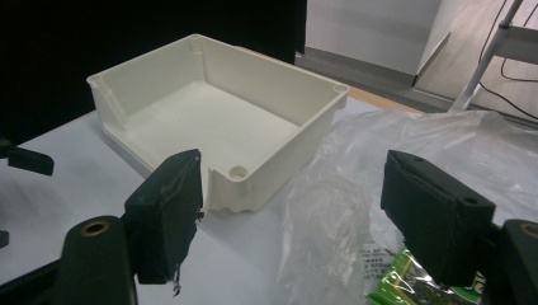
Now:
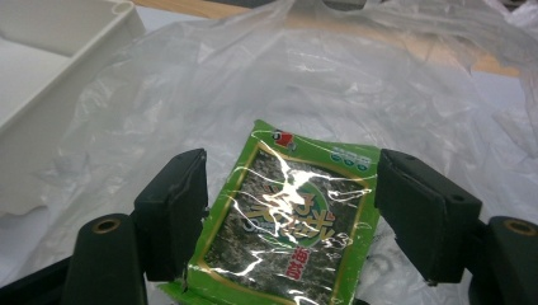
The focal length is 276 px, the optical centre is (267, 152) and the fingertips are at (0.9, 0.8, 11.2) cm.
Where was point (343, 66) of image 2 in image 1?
[511, 169]
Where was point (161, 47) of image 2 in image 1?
[375, 123]
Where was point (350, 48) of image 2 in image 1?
[520, 157]
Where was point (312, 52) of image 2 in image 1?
[488, 153]
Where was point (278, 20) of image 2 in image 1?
[470, 125]
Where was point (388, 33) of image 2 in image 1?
out of view
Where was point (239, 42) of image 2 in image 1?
[436, 133]
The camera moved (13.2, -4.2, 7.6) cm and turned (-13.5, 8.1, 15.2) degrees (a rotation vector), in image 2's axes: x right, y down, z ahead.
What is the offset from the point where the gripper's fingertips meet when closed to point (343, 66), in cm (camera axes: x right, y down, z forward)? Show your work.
Same point in image 1: (511, 169)
Lens distortion: small
Corrected for the turn = (511, 169) rotated by (13.5, -8.1, -15.2) degrees = (445, 50)
Shift in x = 445 − 343 = 102 px
Pixels from centre = 445 − 267 = 178 px
Depth = (focal length × move right − pixels from centre × move ahead) / shift = (276 × 13.2 − 178 × 7.6) / 102 = (3643.2 − 1352.8) / 102 = 2290.4 / 102 = 22.5 cm
Right of the camera = (x − centre x) × depth / focal length = (343 − 267) × 22.5 / 276 = 6.2 cm
Down from the camera = (y − centre y) × depth / focal length = (66 − 152) × 22.5 / 276 = -7.0 cm
Offset = (right, down, depth) − fingertips = (6.2, -7.0, 22.5) − (0.9, 0.8, 11.2) = (5.3, -7.8, 11.3) cm
Would closing now pinch that exact spot? no
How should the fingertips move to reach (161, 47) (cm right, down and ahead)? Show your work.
Same point in image 1: (375, 123)
Lens distortion: small
Corrected for the turn = (375, 123) rotated by (13.5, -8.1, -15.2) degrees = (318, 34)
Shift in x = 318 − 161 = 157 px
Pixels from centre = 318 − 267 = 51 px
Depth = (focal length × move right − pixels from centre × move ahead) / shift = (276 × 13.2 − 51 × 7.6) / 157 = (3643.2 − 387.6) / 157 = 3255.6 / 157 = 20.7 cm
Right of the camera = (x − centre x) × depth / focal length = (161 − 267) × 20.7 / 276 = -7.9 cm
Down from the camera = (y − centre y) × depth / focal length = (47 − 152) × 20.7 / 276 = -7.9 cm
Offset = (right, down, depth) − fingertips = (-7.9, -7.9, 20.7) − (0.9, 0.8, 11.2) = (-8.8, -8.7, 9.5) cm
Would closing now pinch that exact spot? no
